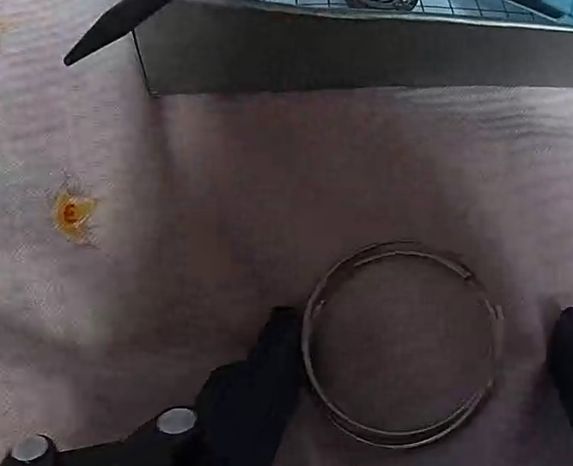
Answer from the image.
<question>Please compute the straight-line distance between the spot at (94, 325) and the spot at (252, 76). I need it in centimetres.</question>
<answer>6.8 centimeters</answer>
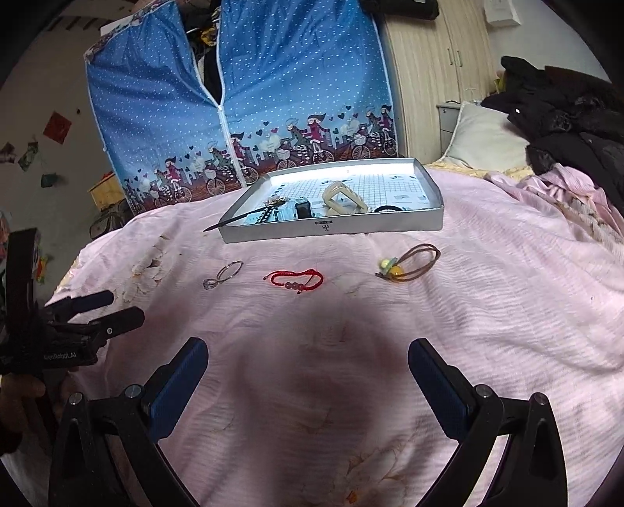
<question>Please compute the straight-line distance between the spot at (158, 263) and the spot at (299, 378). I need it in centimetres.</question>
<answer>35.2 centimeters</answer>
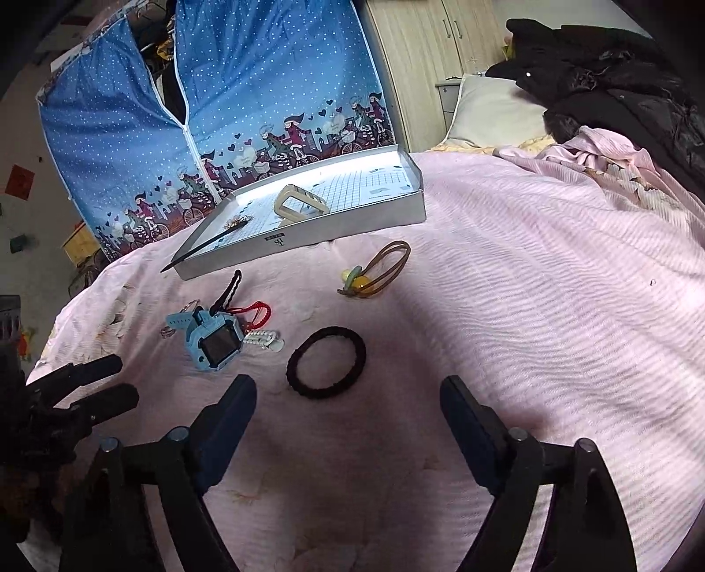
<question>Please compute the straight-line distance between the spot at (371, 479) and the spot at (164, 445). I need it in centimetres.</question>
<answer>9.6 centimeters</answer>
